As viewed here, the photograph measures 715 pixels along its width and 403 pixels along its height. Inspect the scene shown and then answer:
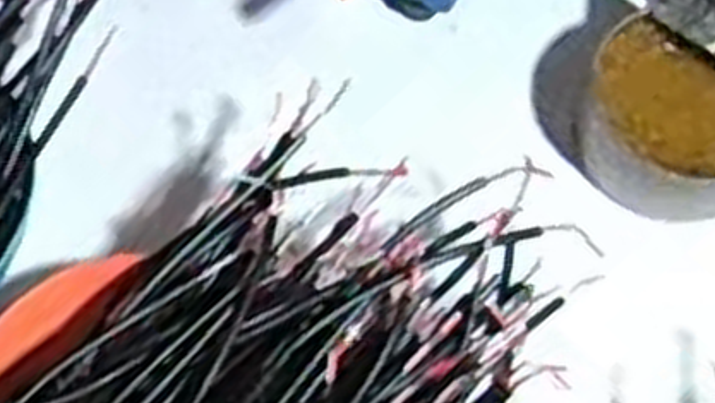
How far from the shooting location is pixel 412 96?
1.463ft

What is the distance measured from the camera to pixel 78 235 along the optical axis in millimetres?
409

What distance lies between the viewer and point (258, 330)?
357 mm

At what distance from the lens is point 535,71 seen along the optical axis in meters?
0.451

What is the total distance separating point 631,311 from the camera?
407 mm

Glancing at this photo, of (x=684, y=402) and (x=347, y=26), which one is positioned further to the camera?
(x=347, y=26)

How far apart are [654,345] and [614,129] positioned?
66mm

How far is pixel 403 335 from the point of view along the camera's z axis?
13.80 inches

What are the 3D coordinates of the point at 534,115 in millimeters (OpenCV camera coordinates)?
(57, -28, 445)

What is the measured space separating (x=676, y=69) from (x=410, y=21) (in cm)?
8.9

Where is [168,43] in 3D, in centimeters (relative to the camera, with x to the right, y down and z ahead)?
(-6.1, -5.1, 44.2)

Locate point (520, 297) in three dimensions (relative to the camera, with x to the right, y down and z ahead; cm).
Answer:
(4.4, 2.6, 37.0)

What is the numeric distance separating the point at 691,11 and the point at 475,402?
15.2 cm

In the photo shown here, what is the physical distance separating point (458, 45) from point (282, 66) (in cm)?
5.9

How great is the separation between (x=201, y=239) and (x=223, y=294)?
0.017 metres

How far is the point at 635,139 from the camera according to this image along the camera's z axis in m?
0.411

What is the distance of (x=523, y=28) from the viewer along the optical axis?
0.458m

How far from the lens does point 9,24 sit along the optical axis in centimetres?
39.6

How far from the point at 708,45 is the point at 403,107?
0.318ft

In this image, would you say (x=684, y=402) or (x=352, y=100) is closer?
(x=684, y=402)
